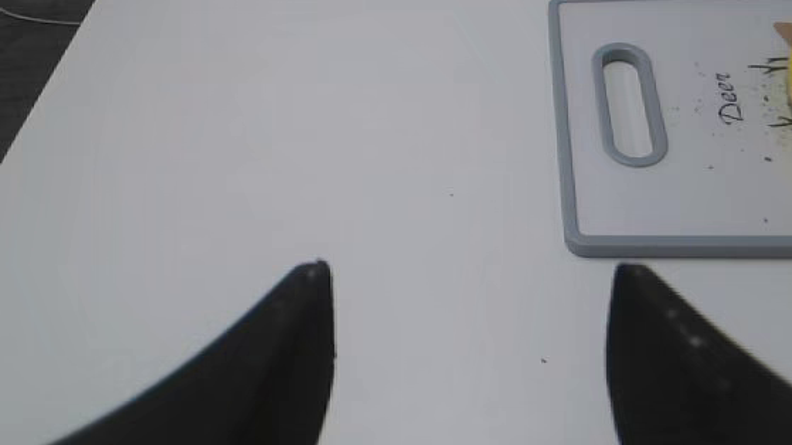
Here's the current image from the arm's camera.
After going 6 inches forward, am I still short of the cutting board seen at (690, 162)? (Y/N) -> Y.
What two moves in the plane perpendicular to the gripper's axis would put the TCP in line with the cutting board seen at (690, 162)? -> Right: 139 millimeters; down: 94 millimeters.
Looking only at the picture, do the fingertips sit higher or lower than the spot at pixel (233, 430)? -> Higher.
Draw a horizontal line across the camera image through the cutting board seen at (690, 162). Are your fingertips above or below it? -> Below.
